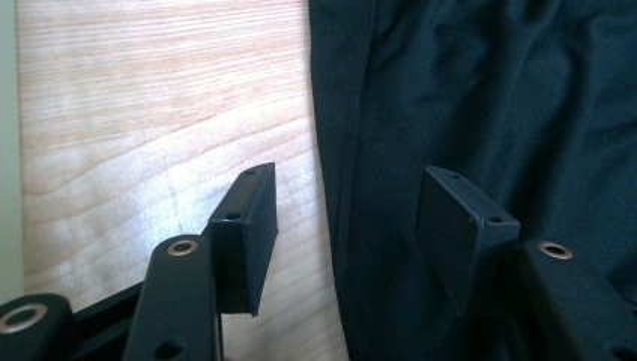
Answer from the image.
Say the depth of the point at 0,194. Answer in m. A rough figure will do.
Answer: Close to 0.09 metres.
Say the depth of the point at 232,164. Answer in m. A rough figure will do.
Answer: Close to 0.12 metres.
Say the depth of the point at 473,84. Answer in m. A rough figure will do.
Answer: Close to 0.15 metres.
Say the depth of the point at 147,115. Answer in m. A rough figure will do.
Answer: Close to 0.12 metres.
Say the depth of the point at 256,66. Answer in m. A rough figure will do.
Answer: Close to 0.14 metres.
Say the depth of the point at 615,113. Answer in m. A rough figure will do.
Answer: Close to 0.16 metres.
